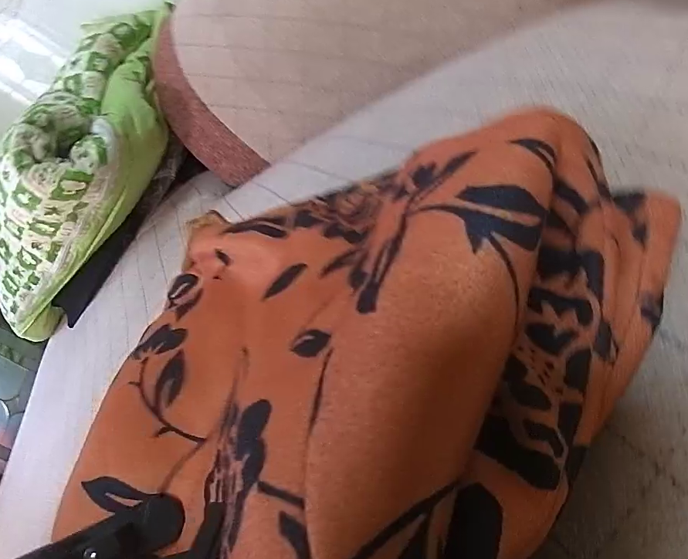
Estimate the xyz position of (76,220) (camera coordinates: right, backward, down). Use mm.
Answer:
(-307, -491, -83)

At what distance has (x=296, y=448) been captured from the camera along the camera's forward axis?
2.68 inches

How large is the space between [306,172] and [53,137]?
32.2 cm

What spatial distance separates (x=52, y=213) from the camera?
1.522ft

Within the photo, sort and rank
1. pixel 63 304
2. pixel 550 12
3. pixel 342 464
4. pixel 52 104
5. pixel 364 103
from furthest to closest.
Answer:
pixel 63 304 → pixel 52 104 → pixel 364 103 → pixel 550 12 → pixel 342 464

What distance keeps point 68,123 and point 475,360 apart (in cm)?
58.1

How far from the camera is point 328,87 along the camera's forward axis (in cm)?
42.7

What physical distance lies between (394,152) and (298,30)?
0.18m

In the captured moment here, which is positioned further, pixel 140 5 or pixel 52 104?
pixel 140 5

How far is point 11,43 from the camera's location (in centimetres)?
73.1

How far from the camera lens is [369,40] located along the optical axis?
38.6 cm

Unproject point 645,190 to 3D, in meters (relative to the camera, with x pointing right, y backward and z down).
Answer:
(0.119, -0.160, -0.042)

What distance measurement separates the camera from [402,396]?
0.07 metres

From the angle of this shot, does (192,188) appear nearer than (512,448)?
No

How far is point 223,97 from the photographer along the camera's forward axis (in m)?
0.46

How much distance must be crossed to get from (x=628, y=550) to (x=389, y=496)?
0.281 feet

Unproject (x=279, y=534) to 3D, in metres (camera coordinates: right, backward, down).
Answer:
(-0.009, -0.061, 0.037)

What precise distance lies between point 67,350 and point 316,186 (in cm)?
49.4

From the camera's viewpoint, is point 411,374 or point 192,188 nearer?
point 411,374

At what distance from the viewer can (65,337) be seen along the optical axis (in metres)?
0.67

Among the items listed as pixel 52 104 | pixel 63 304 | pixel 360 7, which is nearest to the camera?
pixel 360 7

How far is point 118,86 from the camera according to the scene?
509 millimetres

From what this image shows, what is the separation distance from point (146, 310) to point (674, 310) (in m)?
0.45
